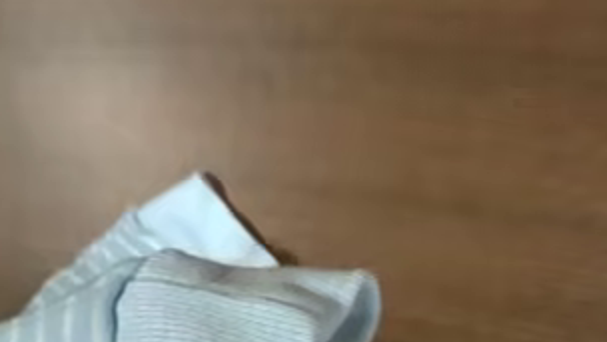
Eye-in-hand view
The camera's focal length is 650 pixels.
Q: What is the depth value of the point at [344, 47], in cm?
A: It's 27.7cm away.
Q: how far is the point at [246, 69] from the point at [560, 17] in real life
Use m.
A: Straight line: 0.127m.
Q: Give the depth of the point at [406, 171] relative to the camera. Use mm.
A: It's 267mm away.
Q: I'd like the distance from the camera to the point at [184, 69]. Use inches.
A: Around 11.6in.
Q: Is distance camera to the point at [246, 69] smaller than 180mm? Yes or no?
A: no
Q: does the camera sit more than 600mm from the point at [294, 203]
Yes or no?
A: no
